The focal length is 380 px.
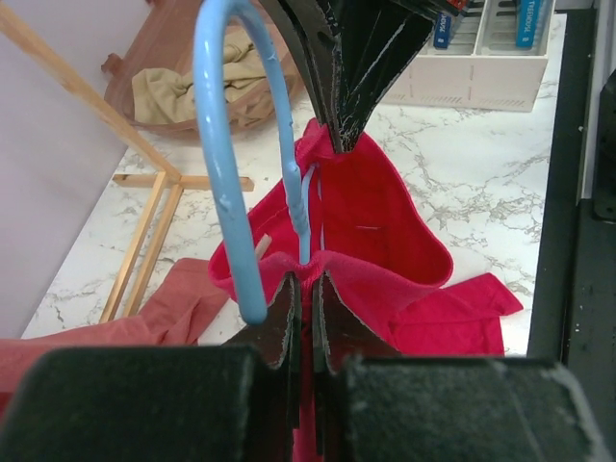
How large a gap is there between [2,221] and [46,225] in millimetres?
64

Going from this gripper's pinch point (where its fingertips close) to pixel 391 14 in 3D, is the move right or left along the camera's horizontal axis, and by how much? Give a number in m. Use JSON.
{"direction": "right", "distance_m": 0.036}

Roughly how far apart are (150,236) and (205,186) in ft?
0.39

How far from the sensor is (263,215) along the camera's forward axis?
0.21 metres

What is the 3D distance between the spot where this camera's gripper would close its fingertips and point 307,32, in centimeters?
10.0

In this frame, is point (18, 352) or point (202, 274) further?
point (202, 274)

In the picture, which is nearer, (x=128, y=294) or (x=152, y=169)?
(x=128, y=294)

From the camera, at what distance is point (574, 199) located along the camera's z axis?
454 mm

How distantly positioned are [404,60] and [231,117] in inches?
18.95

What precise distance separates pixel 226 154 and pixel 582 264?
46.4 cm

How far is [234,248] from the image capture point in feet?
0.28

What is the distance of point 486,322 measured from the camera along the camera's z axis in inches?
16.23

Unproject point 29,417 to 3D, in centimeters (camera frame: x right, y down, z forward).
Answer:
(-2.3, 1.5, 3.1)

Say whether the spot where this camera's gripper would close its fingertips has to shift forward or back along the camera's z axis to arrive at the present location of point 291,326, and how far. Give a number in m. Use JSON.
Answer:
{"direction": "back", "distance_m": 0.059}

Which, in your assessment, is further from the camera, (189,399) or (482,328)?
(482,328)

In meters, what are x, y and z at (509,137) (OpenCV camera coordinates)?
(0.264, -0.128, 0.504)

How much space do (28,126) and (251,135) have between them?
1.096 feet

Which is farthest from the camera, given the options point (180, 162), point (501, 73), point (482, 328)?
point (180, 162)

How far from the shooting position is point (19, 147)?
558 millimetres

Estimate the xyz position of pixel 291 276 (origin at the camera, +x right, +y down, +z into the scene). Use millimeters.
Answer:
(-8, 15, 132)

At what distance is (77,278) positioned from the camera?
618 millimetres

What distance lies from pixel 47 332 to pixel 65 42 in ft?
1.50

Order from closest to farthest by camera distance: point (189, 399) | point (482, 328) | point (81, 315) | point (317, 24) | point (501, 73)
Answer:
point (189, 399) < point (317, 24) < point (482, 328) < point (501, 73) < point (81, 315)

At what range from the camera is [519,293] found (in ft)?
1.38

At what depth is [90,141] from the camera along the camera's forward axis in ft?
2.15

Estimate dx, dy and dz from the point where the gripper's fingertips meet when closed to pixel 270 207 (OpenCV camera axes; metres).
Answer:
(-0.021, -0.032, 0.056)

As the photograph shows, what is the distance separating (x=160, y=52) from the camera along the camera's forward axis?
0.70 meters
